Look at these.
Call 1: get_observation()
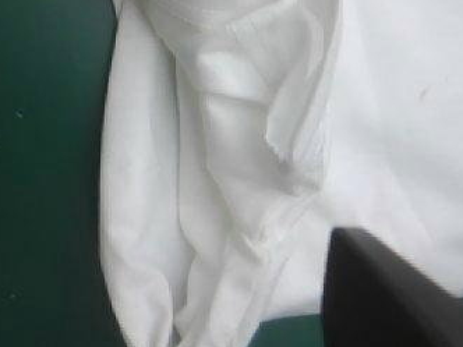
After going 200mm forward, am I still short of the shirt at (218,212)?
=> No
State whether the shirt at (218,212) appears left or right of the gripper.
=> Right
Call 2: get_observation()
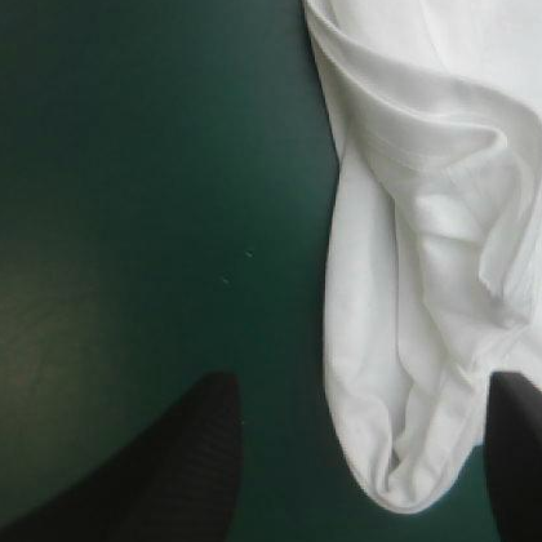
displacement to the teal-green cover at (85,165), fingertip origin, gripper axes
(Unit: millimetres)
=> 101mm left, then 18mm up, then 129mm forward
